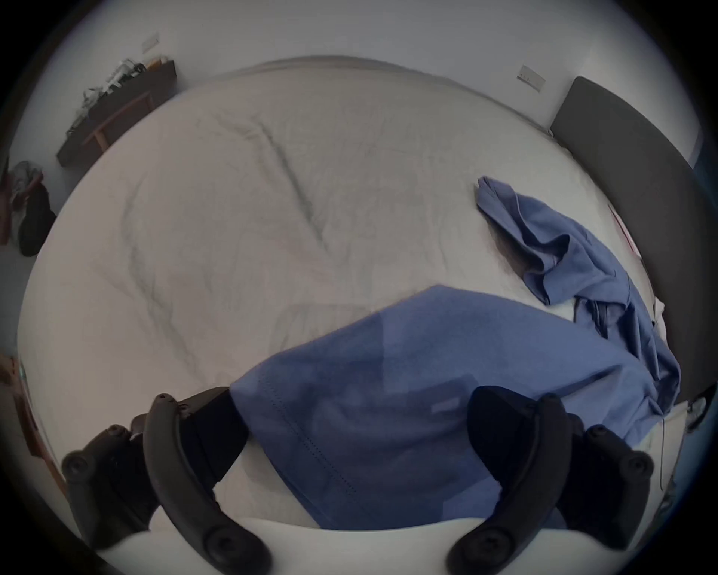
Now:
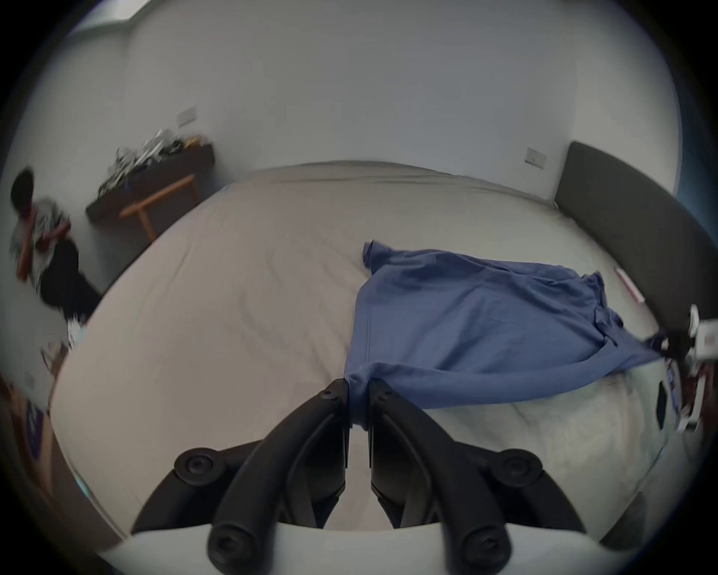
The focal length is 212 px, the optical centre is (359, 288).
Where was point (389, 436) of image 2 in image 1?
on the gripper
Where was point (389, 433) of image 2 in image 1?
on the gripper
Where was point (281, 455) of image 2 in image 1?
on the gripper
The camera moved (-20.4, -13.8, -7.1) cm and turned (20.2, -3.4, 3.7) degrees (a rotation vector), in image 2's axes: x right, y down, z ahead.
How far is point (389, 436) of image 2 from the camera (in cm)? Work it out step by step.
Same point in image 1: it moves with the camera, so can't triangulate
Depth by eye ≈ 6.8 cm
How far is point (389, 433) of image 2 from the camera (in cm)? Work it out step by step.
Same point in image 1: it moves with the camera, so can't triangulate
Depth by eye ≈ 6.9 cm
